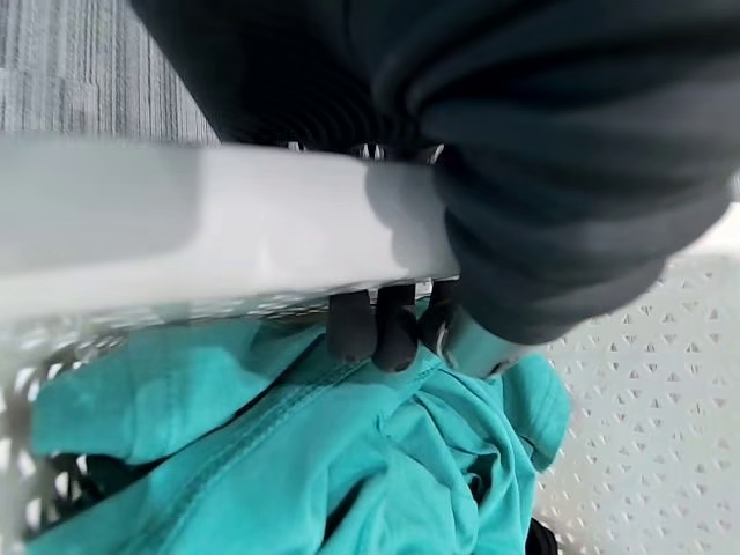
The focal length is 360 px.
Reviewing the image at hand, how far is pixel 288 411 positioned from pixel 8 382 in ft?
0.260

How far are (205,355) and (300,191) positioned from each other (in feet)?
0.257

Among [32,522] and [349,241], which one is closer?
[349,241]

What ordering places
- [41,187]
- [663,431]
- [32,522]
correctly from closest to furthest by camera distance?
[41,187]
[32,522]
[663,431]

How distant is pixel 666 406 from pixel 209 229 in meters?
0.288

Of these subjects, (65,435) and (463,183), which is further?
(65,435)

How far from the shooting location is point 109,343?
120 mm

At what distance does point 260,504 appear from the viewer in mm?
112

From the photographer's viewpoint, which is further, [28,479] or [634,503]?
[634,503]

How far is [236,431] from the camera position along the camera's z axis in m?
0.123

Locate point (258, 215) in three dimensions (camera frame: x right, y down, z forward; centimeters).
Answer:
(-2.1, -1.5, 6.5)

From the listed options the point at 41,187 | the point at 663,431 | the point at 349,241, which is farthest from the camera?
the point at 663,431

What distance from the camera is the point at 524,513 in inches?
8.03

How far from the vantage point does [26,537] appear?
0.100m

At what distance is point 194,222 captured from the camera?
0.060m

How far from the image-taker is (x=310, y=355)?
143 millimetres

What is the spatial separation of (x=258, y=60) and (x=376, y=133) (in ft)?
0.079

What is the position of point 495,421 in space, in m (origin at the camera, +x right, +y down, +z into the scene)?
(0.065, 0.068, 0.200)

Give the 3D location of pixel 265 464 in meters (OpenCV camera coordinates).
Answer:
(-0.037, 0.054, 0.119)

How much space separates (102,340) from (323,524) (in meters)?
0.095

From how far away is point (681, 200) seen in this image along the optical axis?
0.151ft

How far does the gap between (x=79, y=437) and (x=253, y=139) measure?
0.098 meters

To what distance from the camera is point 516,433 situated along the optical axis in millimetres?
226
